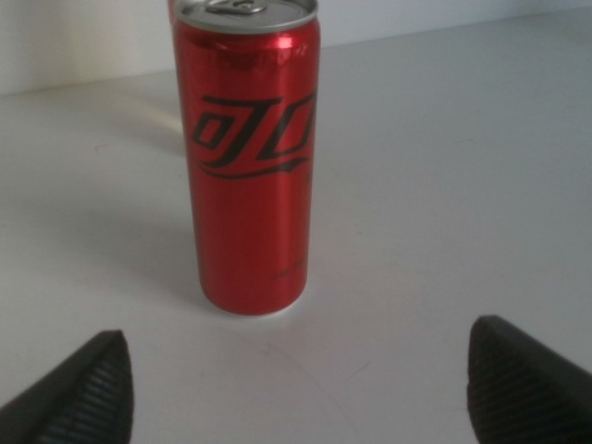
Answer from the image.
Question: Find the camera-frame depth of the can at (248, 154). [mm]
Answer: 215 mm.

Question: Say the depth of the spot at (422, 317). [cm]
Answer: 28.1 cm.

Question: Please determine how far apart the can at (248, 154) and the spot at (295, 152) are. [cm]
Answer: 2.1 cm.

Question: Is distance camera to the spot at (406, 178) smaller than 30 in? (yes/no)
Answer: Yes.

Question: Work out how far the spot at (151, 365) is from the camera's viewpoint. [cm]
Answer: 25.1 cm.

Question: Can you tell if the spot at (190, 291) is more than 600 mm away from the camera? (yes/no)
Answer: No.

